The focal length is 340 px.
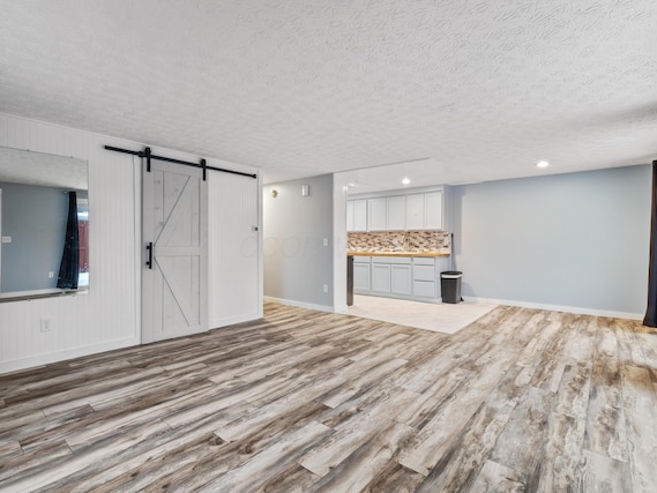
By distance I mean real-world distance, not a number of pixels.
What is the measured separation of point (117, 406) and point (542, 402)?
3.29 metres

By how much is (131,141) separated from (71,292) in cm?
185

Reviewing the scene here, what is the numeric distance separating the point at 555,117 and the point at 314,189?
3.73 metres

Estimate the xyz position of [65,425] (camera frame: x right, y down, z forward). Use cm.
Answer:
(-182, 124, 228)

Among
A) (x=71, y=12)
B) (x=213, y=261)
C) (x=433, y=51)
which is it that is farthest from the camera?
(x=213, y=261)

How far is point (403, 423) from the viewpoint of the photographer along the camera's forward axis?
7.84ft

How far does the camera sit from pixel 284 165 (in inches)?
209

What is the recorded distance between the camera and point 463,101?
2964mm

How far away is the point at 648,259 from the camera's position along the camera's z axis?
217 inches

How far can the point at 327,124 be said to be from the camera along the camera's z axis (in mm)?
3472

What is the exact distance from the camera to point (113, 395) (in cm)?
273

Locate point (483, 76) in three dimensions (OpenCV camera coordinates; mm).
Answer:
(1112, -1227, 2528)

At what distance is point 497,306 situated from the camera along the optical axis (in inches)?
261

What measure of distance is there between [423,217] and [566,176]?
8.34ft

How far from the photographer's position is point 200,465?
1.89 m

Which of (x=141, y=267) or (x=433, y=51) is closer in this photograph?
(x=433, y=51)

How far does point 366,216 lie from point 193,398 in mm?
6199

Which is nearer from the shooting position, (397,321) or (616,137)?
(616,137)

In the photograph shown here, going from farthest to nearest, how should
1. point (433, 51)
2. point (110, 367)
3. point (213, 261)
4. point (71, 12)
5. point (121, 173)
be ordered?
point (213, 261) → point (121, 173) → point (110, 367) → point (433, 51) → point (71, 12)

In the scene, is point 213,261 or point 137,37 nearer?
point 137,37

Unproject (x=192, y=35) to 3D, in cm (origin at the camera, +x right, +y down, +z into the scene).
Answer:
(-80, -123, 196)

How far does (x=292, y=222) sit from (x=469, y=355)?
387cm

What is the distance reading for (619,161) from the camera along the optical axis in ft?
17.3
